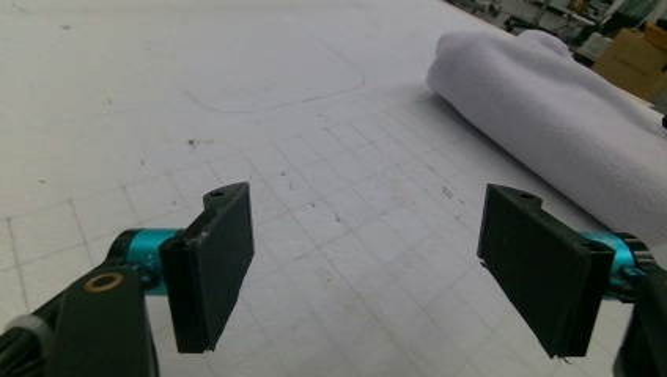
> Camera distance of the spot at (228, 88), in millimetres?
230 mm.
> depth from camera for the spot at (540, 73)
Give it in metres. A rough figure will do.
0.25 m.
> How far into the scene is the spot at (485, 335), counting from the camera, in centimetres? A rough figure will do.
14 cm.
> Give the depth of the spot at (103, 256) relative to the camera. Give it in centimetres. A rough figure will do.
13 cm.
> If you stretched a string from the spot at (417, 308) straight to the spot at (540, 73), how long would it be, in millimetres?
209 mm.
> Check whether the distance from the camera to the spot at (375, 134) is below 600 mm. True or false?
True.
